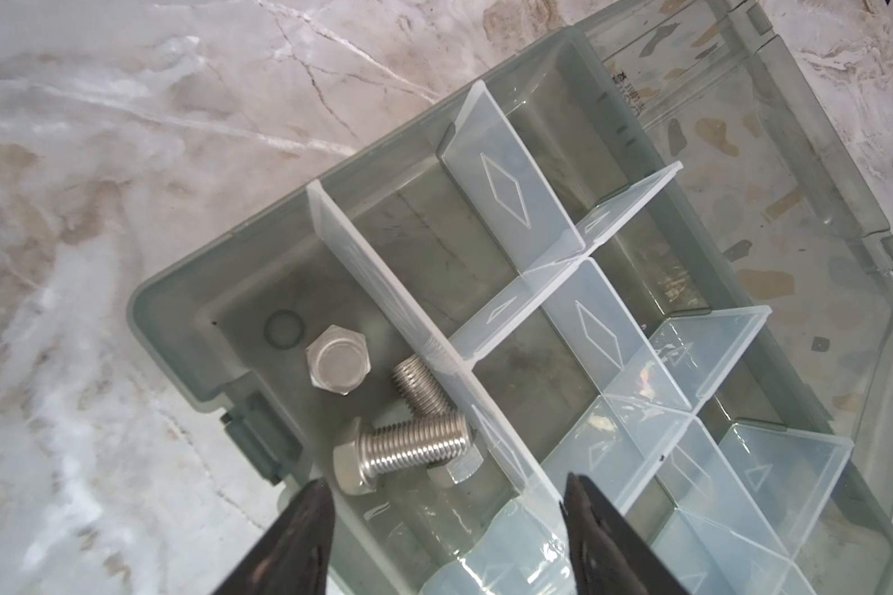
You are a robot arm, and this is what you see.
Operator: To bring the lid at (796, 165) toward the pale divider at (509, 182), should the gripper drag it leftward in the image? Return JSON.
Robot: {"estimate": "yes"}
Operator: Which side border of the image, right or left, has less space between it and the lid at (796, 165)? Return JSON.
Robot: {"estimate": "right"}
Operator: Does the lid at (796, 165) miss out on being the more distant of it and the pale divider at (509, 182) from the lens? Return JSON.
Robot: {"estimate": "no"}
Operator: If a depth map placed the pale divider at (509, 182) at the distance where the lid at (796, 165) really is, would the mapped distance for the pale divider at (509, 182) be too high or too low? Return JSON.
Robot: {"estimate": "too high"}
